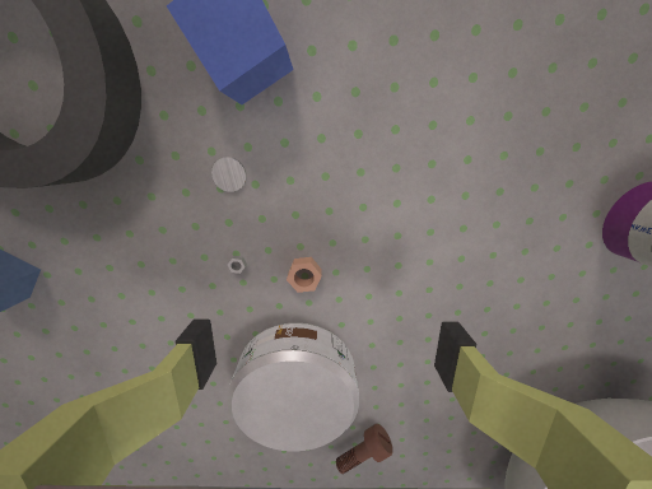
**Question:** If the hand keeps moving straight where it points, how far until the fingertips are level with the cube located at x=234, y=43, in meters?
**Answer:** 0.021 m

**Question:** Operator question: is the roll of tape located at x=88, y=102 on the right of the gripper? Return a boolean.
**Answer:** false

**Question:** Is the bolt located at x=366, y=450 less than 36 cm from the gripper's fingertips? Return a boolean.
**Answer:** true

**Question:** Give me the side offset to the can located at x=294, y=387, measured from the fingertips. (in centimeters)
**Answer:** left by 1.9 cm

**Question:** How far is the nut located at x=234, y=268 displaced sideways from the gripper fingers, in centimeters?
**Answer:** left by 5.8 cm

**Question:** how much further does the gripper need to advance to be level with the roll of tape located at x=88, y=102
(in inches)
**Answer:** 1.1 in

